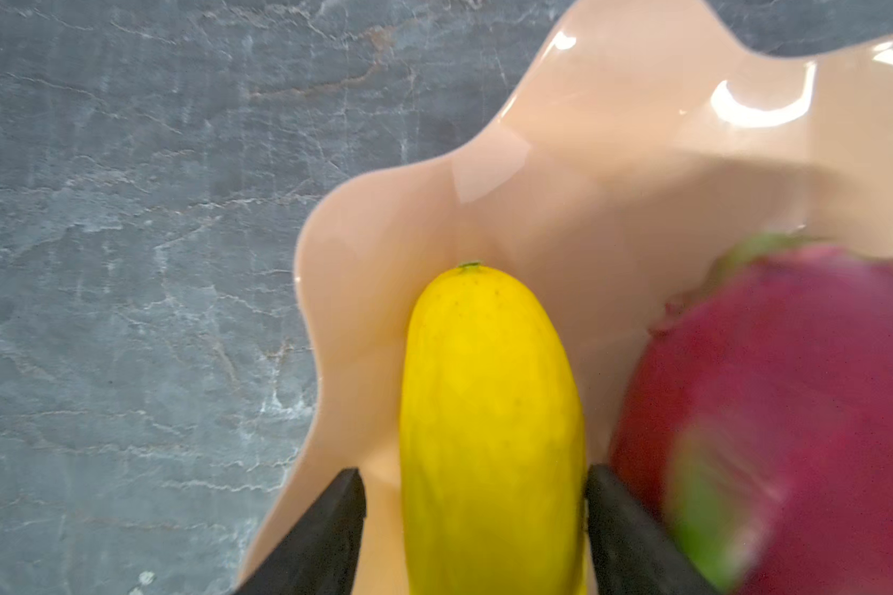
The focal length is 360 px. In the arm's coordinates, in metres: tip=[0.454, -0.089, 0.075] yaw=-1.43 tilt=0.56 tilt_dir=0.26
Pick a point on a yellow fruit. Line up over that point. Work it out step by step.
Yellow fruit: at (490, 409)
Going straight down, the gripper lands at: (460, 493)
Offset right in the picture ≈ 0.007 m
Offset up in the picture ≈ 0.023 m
Picture right, in the arm's axes = (cos(yaw), sin(yaw)) = (cos(-1.43), sin(-1.43)) = (0.140, -0.990)
Picture up, in the arm's axes = (-sin(yaw), cos(yaw)) = (0.990, 0.140)
Move = offset right × picture right + offset up × picture up = 0.007 × (0.140, -0.990) + 0.023 × (0.990, 0.140) = (0.024, -0.004) m
Goal = tip + move = (0.454, -0.089) + (0.024, -0.004) = (0.478, -0.093) m
Distance to move = √(0.024² + (-0.004)²) = 0.024 m
Lined up before the move (within 0.02 m)? 0.024 ≥ 0.02, so no
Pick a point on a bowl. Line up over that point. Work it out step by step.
Bowl: at (661, 141)
Going straight down, the gripper lands at: (460, 493)
Offset right in the picture ≈ 0.064 m
Offset up in the picture ≈ 0.097 m
Picture right, in the arm's axes = (cos(yaw), sin(yaw)) = (cos(-1.43), sin(-1.43)) = (0.140, -0.990)
Picture up, in the arm's axes = (-sin(yaw), cos(yaw)) = (0.990, 0.140)
Move = offset right × picture right + offset up × picture up = 0.064 × (0.140, -0.990) + 0.097 × (0.990, 0.140) = (0.105, -0.050) m
Goal = tip + move = (0.454, -0.089) + (0.105, -0.050) = (0.559, -0.139) m
Distance to move = √(0.105² + (-0.050)²) = 0.116 m
Lined up before the move (within 0.02 m)? 0.116 ≥ 0.02, so no
